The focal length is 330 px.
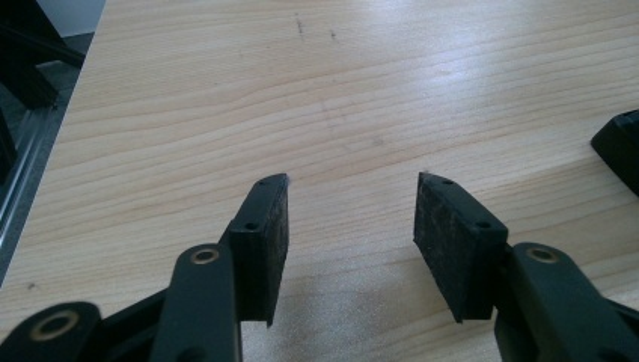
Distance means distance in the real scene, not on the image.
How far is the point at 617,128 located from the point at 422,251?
0.106 meters

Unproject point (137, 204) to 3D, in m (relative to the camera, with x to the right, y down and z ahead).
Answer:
(-0.084, 0.011, 0.149)

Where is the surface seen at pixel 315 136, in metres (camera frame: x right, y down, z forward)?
(-0.002, -0.023, 0.168)

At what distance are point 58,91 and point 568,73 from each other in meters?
1.486

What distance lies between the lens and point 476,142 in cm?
15.9

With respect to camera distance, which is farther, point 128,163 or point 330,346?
point 128,163

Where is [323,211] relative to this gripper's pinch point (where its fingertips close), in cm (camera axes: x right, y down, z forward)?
(-0.8, 0.6, 2.8)

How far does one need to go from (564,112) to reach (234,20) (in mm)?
222

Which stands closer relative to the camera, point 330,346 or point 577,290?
point 577,290

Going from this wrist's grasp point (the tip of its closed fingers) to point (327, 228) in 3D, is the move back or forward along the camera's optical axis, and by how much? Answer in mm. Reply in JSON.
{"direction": "forward", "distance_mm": 23}

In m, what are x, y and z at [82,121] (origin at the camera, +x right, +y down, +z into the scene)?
(-0.137, -0.034, 0.186)

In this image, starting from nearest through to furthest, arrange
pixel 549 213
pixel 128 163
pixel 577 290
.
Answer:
pixel 577 290
pixel 549 213
pixel 128 163

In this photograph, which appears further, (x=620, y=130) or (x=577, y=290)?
(x=620, y=130)

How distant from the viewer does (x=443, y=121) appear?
0.554 feet

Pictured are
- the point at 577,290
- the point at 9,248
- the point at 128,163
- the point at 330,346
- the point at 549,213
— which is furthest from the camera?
the point at 9,248

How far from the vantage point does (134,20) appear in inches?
9.96

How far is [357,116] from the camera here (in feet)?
0.573

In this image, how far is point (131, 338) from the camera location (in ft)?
0.198

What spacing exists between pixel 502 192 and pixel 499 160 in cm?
1.8

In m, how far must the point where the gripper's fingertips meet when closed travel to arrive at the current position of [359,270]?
0.030

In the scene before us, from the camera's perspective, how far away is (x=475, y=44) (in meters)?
0.208

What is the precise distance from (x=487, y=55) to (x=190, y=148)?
18.3cm

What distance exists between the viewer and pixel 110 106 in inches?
7.58

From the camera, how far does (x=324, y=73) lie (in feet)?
0.654

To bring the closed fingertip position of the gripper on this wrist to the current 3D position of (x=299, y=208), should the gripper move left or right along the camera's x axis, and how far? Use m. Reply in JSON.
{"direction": "left", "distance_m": 0.019}

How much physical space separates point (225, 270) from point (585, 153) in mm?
170

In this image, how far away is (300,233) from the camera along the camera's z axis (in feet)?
0.445
